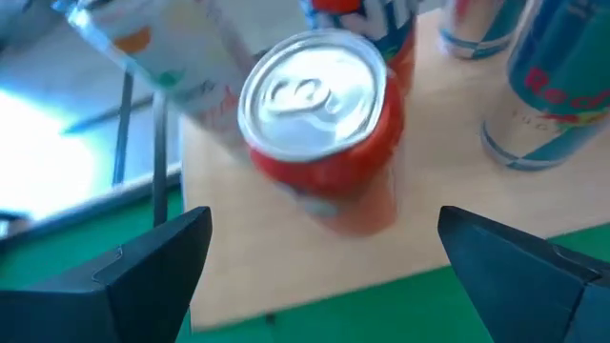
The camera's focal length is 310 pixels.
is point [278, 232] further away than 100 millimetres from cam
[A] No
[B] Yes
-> B
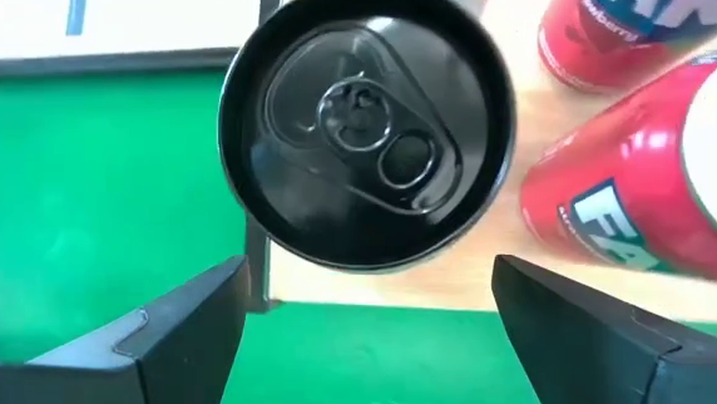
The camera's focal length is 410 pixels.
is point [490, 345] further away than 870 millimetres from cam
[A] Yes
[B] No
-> B
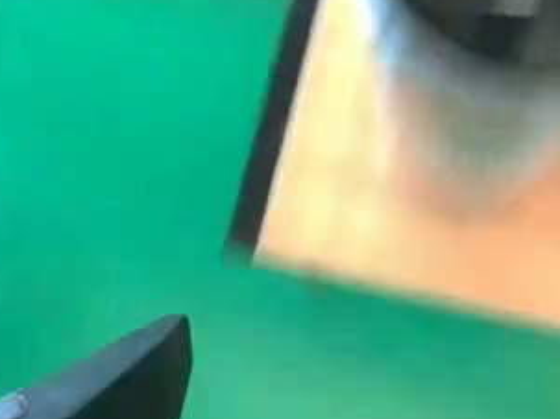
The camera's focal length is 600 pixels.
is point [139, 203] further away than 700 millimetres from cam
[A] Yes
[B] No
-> B
